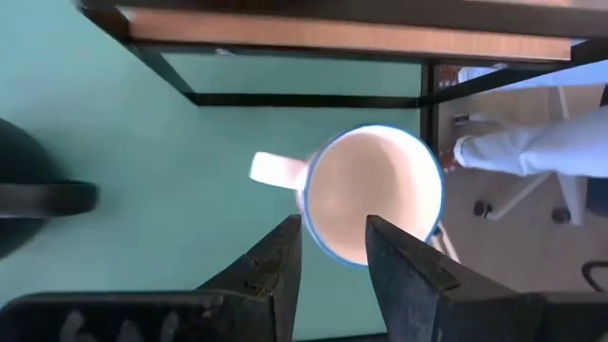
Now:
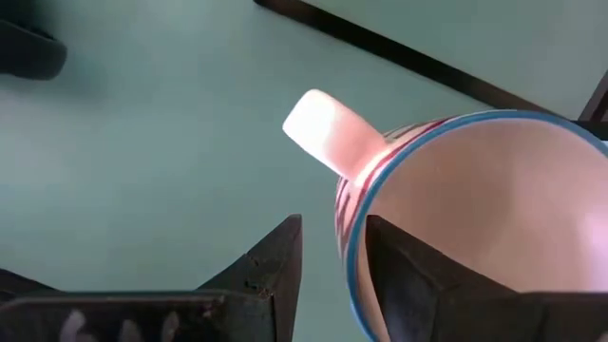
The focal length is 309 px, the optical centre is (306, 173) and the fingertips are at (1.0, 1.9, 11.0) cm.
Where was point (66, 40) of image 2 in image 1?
[90, 179]
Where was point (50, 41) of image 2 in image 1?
[84, 185]
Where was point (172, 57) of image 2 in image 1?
[161, 161]
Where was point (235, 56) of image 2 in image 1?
[198, 144]
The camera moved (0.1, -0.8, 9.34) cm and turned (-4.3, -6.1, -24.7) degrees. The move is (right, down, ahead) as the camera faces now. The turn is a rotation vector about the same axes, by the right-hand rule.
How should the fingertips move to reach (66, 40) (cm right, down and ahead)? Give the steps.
Match in image 1: (90, 179)
Lens distortion: small
With the camera's turn undone = (90, 179) rotated by (4.3, 6.1, 24.7) degrees = (153, 77)
Parallax in x = 153 - 66 = 87 px
Pixels from centre = 153 - 306 = -153 px
Depth = (focal length * move right - pixels from centre * move ahead) / parallax = (309 * 0.1 - (-153) * 9.34) / 87 = (30.9 - (-1429.02)) / 87 = 1459.92 / 87 = 16.8 cm
Right of the camera ~ -13.3 cm
Down from the camera ~ -7.4 cm
Offset = (right, down, depth) - fingertips = (-13.3, -7.4, 16.8) - (1.0, 1.9, 11.0) = (-14.3, -9.3, 5.8) cm
Between the fingers? no
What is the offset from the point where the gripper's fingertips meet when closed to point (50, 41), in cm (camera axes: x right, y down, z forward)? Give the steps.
Match in image 1: (84, 185)
Lens distortion: small
With the camera's turn undone = (84, 185) rotated by (4.3, 6.1, 24.7) degrees = (147, 80)
Parallax in x = 147 - 50 = 97 px
Pixels from centre = 147 - 306 = -159 px
Depth = (focal length * move right - pixels from centre * move ahead) / parallax = (309 * 0.1 - (-159) * 9.34) / 97 = (30.9 - (-1485.06)) / 97 = 1515.96 / 97 = 15.6 cm
Right of the camera ~ -13.1 cm
Down from the camera ~ -6.8 cm
Offset = (right, down, depth) - fingertips = (-13.1, -6.8, 15.6) - (1.0, 1.9, 11.0) = (-14.1, -8.7, 4.6) cm
Between the fingers? no
